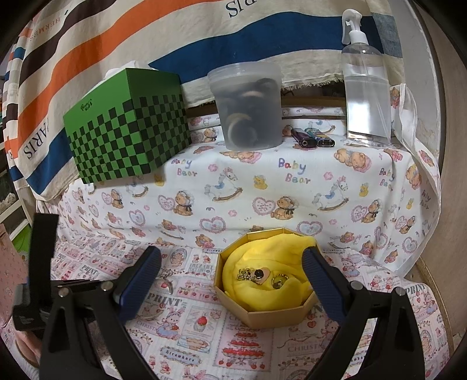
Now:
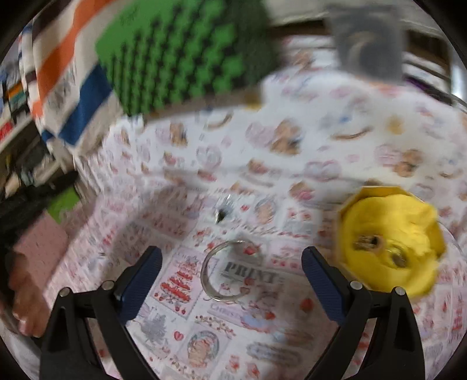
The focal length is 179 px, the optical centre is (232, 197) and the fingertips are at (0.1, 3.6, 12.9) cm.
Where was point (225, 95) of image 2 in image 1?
[142, 175]
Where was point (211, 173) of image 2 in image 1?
[141, 230]
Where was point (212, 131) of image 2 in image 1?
[137, 199]
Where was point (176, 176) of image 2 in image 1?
[118, 232]
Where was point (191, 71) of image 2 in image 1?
[120, 157]
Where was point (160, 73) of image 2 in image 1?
[103, 154]
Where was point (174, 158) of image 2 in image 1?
[115, 218]
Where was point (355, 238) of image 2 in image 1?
[239, 273]
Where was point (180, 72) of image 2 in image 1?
[114, 156]
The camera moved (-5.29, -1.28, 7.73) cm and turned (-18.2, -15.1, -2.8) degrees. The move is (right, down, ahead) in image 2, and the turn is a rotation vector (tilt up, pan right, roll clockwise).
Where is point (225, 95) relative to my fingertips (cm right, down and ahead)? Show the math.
Match in image 1: (142, 175)
Lens distortion: too large to triangulate
Estimated depth ≈ 14.8 cm
Right of the camera ≈ -0.6 cm
Down from the camera ≈ -9.5 cm
Offset = (right, down, depth) - fingertips = (-0.6, -9.5, 14.8) - (0.1, 3.6, 12.9) = (-0.7, -13.1, 1.9) cm
Would the fingertips close on that exact spot? no
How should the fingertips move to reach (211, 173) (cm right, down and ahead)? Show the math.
Match in image 1: (141, 230)
Lens distortion: too large to triangulate
Estimated depth ≈ 24.0 cm
Right of the camera = (x - centre x) * depth / focal length = (211 - 232) * 24.0 / 179 = -2.8 cm
Down from the camera = (y - centre y) * depth / focal length = (173 - 197) * 24.0 / 179 = -3.2 cm
Offset = (right, down, depth) - fingertips = (-2.8, -3.2, 24.0) - (0.1, 3.6, 12.9) = (-2.9, -6.8, 11.1) cm
Would the fingertips close on that exact spot? no
